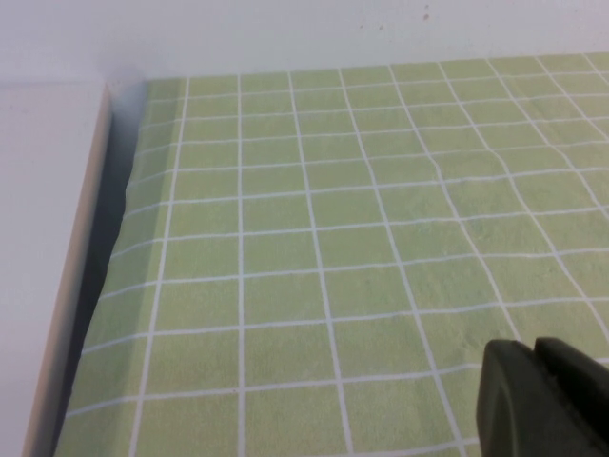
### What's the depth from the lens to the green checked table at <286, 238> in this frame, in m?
0.388 m.

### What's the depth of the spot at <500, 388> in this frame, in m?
0.097 m.

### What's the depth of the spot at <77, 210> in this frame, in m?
0.422 m.

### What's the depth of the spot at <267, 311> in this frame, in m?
0.337 m.

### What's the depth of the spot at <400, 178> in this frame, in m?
0.442 m.

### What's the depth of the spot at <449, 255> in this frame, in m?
0.373 m.

